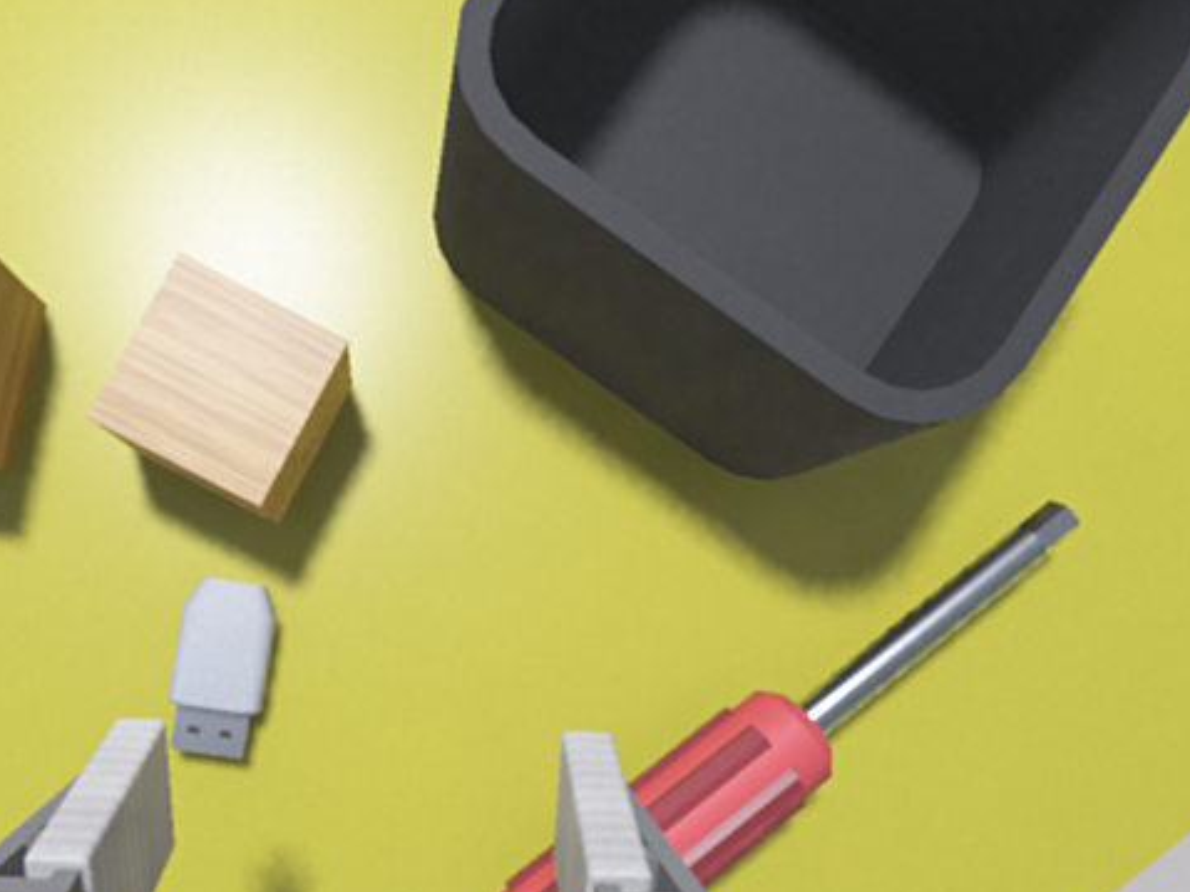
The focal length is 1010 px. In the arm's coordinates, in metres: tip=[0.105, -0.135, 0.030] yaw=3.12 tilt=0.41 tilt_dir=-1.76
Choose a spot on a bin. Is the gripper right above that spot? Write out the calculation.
Bin: pixel (806, 182)
Going straight down, the gripper lands at: (369, 727)
Gap right in the picture ≈ 0.088 m
Gap up in the picture ≈ 0.118 m
Picture right, in the arm's axes = (cos(yaw), sin(yaw)) = (cos(3.12), sin(3.12)) = (-1.000, 0.022)
Picture up, in the arm's axes = (-sin(yaw), cos(yaw)) = (-0.022, -1.000)
Move = gap right · picture right + gap up · picture up = 0.088 · (-1.000, 0.022) + 0.118 · (-0.022, -1.000) = (-0.091, -0.116) m
Target = tip + move = (0.105, -0.135) + (-0.091, -0.116) = (0.014, -0.251) m
Distance to move = √((-0.091)² + (-0.116)²) = 0.147 m
Lined up (within 0.02 m)? 0.147 ≥ 0.02, so no
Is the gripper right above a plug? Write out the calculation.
Plug: pixel (222, 667)
Going straight down, the gripper lands at: (369, 727)
Gap right in the picture ≈ -0.028 m
Gap up in the picture ≈ 0.011 m
Picture right, in the arm's axes = (cos(yaw), sin(yaw)) = (cos(3.12), sin(3.12)) = (-1.000, 0.022)
Picture up, in the arm's axes = (-sin(yaw), cos(yaw)) = (-0.022, -1.000)
Move = gap right · picture right + gap up · picture up = -0.028 · (-1.000, 0.022) + 0.011 · (-0.022, -1.000) = (0.028, -0.012) m
Target = tip + move = (0.105, -0.135) + (0.028, -0.012) = (0.133, -0.147) m
Distance to move = √(0.028² + (-0.012)²) = 0.030 m
Lined up (within 0.02 m)? 0.030 ≥ 0.02, so no
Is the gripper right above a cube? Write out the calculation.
Cube: pixel (227, 388)
Going straight down, the gripper lands at: (369, 727)
Gap right in the picture ≈ -0.026 m
Gap up in the picture ≈ 0.060 m
Picture right, in the arm's axes = (cos(yaw), sin(yaw)) = (cos(3.12), sin(3.12)) = (-1.000, 0.022)
Picture up, in the arm's axes = (-sin(yaw), cos(yaw)) = (-0.022, -1.000)
Move = gap right · picture right + gap up · picture up = -0.026 · (-1.000, 0.022) + 0.060 · (-0.022, -1.000) = (0.025, -0.061) m
Target = tip + move = (0.105, -0.135) + (0.025, -0.061) = (0.130, -0.196) m
Distance to move = √(0.025² + (-0.061)²) = 0.066 m
Lined up (within 0.02 m)? 0.066 ≥ 0.02, so no
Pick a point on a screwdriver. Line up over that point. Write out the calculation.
Screwdriver: pixel (773, 746)
Going straight down, the gripper lands at: (369, 727)
Gap right in the picture ≈ 0.076 m
Gap up in the picture ≈ 0.000 m
Picture right, in the arm's axes = (cos(yaw), sin(yaw)) = (cos(3.12), sin(3.12)) = (-1.000, 0.022)
Picture up, in the arm's axes = (-sin(yaw), cos(yaw)) = (-0.022, -1.000)
Move = gap right · picture right + gap up · picture up = 0.076 · (-1.000, 0.022) + 0.000 · (-0.022, -1.000) = (-0.076, 0.002) m
Target = tip + move = (0.105, -0.135) + (-0.076, 0.002) = (0.029, -0.133) m
Distance to move = √((-0.076)² + 0.002²) = 0.076 m
Lined up already (within 0.02 m)? 0.076 ≥ 0.02, so no
